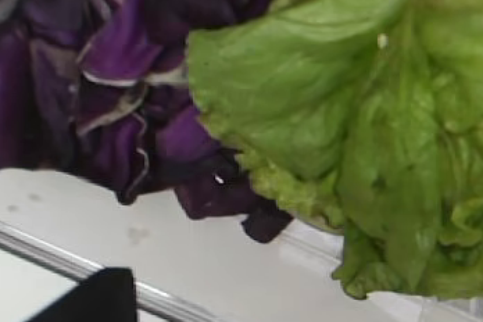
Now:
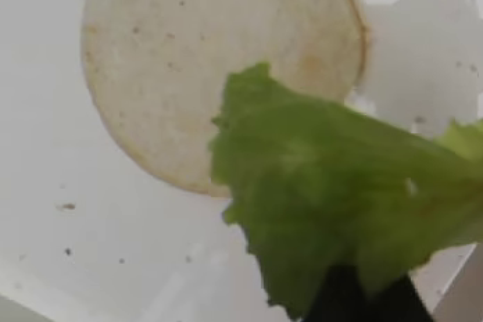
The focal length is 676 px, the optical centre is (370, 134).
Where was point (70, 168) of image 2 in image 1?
out of view
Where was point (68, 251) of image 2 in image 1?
out of view
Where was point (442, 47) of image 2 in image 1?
out of view
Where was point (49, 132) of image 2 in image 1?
out of view
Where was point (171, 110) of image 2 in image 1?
out of view
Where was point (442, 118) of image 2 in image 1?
out of view
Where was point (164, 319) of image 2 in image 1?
out of view
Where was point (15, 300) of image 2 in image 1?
out of view
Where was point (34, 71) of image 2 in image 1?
out of view
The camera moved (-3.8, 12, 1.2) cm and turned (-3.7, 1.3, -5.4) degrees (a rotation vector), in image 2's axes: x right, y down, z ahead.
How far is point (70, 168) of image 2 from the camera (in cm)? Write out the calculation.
Match in image 1: out of view, so can't triangulate
Estimated depth ≈ 23.7 cm
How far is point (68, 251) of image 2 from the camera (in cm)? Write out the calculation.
Match in image 1: out of view, so can't triangulate
Estimated depth ≈ 24.7 cm
